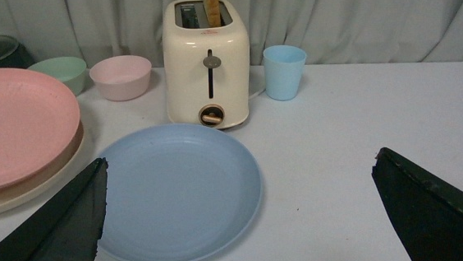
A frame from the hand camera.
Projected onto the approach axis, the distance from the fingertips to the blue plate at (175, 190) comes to 222 mm.
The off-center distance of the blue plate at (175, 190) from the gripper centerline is 42 mm to the left.
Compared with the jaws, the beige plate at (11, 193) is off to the left.
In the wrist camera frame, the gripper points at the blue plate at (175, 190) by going down.
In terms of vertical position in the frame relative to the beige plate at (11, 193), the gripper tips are further up.
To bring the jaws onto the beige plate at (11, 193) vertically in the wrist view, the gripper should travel 247 mm down.
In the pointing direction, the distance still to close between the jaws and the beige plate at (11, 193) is 205 mm.
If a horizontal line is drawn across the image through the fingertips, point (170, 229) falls below it.
